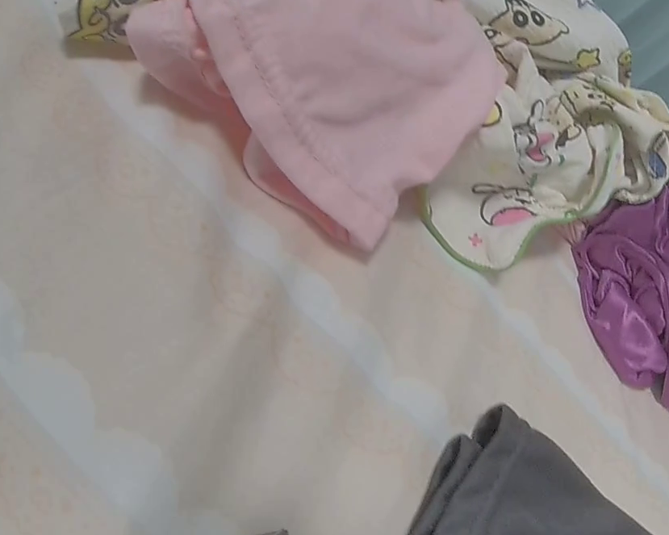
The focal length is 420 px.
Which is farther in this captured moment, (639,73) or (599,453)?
(639,73)

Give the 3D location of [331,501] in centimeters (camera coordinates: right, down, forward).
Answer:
(-0.4, 6.8, 11.5)

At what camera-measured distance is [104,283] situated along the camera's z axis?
0.120 m

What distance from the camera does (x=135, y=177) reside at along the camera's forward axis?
5.56 inches

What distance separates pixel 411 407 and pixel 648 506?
0.171m

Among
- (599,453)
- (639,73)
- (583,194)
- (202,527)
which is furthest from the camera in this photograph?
(639,73)

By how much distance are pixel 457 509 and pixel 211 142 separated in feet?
0.501

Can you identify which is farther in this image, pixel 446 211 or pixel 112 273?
pixel 446 211

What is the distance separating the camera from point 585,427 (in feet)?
0.580

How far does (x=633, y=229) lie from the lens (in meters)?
0.230

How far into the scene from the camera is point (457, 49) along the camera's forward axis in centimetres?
17.2

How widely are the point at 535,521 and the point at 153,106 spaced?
204 mm

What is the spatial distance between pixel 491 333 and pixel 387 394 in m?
0.067

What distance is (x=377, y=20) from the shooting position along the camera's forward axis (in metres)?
0.152

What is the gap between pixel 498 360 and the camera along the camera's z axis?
172 mm

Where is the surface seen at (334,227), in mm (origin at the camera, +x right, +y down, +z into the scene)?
(0, -15, 164)

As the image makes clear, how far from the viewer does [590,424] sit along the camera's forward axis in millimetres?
179

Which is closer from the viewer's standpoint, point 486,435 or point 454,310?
point 486,435

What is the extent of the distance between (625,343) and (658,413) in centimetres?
7.4

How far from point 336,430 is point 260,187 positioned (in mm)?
91

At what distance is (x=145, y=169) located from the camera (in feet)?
0.472

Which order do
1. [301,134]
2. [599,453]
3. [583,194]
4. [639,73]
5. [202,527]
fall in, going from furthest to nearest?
[639,73], [583,194], [599,453], [301,134], [202,527]

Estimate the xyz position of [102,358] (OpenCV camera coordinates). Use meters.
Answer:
(-0.062, 0.022, 0.110)
